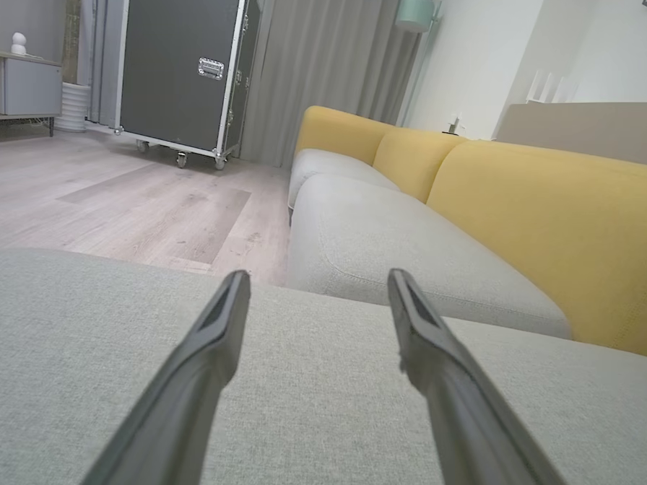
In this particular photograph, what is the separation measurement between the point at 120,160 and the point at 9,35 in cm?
113.8

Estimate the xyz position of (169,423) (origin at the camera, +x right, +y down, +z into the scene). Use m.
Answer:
(-0.027, 0.031, 0.059)

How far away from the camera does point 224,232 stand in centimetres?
158.0

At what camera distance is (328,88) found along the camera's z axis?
349.0 centimetres

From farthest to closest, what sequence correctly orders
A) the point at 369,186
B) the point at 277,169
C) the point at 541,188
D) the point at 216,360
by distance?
the point at 277,169 > the point at 369,186 > the point at 541,188 > the point at 216,360

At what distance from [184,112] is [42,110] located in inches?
35.65

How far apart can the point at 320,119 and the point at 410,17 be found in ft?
3.725

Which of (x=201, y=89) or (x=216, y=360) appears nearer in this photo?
(x=216, y=360)

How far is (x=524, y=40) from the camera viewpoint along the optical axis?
1747 millimetres

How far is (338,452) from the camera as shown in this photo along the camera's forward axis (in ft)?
0.730

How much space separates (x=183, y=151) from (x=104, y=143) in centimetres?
62.9

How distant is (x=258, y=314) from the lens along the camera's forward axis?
14.03 inches

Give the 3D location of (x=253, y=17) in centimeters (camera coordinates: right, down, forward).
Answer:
(-52.6, -169.5, 265.8)

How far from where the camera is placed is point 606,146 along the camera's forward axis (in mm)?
1178

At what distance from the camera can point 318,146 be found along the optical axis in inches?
110.23

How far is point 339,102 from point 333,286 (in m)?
3.246

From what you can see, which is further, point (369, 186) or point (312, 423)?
point (369, 186)

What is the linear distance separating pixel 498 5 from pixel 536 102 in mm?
776

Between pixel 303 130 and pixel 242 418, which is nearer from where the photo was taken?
pixel 242 418

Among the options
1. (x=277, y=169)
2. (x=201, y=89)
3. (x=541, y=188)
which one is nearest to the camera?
(x=541, y=188)

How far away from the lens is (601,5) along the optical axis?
1.653m

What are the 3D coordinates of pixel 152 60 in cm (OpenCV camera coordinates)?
(-110.8, -118.0, 226.4)

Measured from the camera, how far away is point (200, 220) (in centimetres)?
164.0
